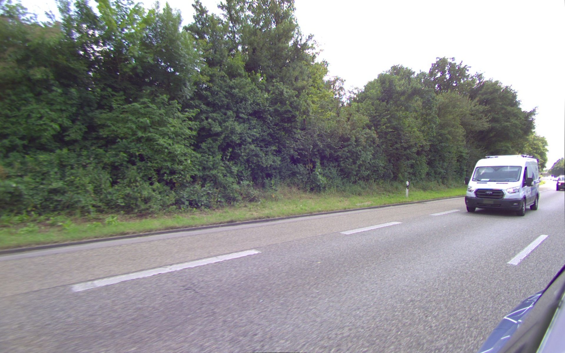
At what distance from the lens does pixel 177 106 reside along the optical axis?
1095 cm

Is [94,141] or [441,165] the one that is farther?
[441,165]

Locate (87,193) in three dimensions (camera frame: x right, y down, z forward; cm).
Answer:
(-571, 57, 872)

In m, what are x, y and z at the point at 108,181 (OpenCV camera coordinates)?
(-5.84, 0.28, 10.04)

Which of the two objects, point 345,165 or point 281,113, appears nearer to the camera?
point 281,113

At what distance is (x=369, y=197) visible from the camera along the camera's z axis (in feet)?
55.8

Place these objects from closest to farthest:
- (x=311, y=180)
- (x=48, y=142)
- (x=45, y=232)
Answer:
(x=45, y=232)
(x=48, y=142)
(x=311, y=180)

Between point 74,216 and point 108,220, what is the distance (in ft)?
3.49

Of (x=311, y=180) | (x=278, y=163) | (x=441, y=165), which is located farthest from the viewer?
(x=441, y=165)

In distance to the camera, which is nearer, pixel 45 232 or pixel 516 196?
pixel 45 232

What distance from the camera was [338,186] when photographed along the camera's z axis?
17466 millimetres

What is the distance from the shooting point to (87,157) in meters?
9.66

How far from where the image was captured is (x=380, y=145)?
2154 cm

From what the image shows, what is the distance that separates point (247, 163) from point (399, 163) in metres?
16.8

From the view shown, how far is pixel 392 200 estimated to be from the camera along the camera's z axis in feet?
52.2

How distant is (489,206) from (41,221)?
1556 cm

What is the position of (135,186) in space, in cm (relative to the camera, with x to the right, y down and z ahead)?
(-466, 43, 951)

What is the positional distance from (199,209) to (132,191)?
227cm

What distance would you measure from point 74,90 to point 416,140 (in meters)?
22.3

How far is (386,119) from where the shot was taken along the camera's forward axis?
67.3 feet

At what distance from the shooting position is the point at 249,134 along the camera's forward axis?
45.2 ft

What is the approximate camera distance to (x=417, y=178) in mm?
24581

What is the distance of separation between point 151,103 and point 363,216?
883 centimetres
